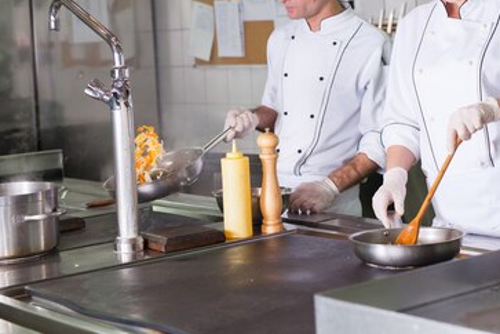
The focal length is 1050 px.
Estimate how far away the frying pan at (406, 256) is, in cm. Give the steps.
Edge pixels: (351, 246), (462, 244)
Actual size ≈ 22.9 cm
Apparent size = sqrt((462 - 351)^2 + (246 - 244)^2) = 111 px
Distance = focal length * actual size / apparent size = 1050 * 22.9 / 111 = 216.6 cm
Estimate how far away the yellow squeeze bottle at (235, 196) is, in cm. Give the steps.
Edge pixels: (233, 140), (239, 240)
Actual size ≈ 24.4 cm
Apparent size = sqrt((239 - 233)^2 + (240 - 140)^2) = 100 px
Distance = focal length * actual size / apparent size = 1050 * 24.4 / 100 = 256.2 cm
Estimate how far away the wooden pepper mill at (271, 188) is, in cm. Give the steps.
Edge pixels: (267, 130), (273, 234)
Actual size ≈ 26.4 cm
Apparent size = sqrt((273 - 267)^2 + (234 - 130)^2) = 104 px
Distance = focal length * actual size / apparent size = 1050 * 26.4 / 104 = 266.5 cm
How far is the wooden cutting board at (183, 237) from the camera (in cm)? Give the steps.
Edge pixels: (144, 243), (223, 233)
Actual size ≈ 19.0 cm
Apparent size = sqrt((223 - 144)^2 + (243 - 233)^2) = 80 px
Distance = focal length * actual size / apparent size = 1050 * 19.0 / 80 = 249.4 cm
